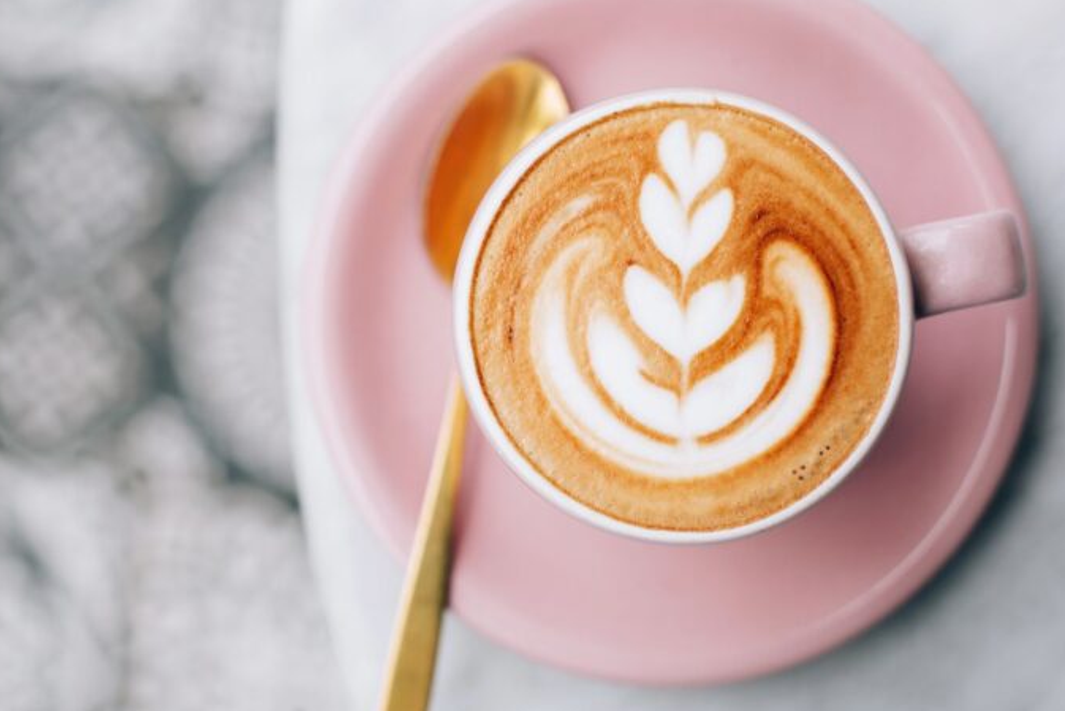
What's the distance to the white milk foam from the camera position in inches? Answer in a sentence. From the lens, the white milk foam is about 14.3 inches away.
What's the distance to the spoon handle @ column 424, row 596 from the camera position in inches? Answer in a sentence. From the lens, the spoon handle @ column 424, row 596 is about 15.3 inches away.
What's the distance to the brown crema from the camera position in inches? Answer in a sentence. From the lens, the brown crema is about 14.3 inches away.
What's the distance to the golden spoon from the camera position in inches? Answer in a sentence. From the lens, the golden spoon is about 15.7 inches away.
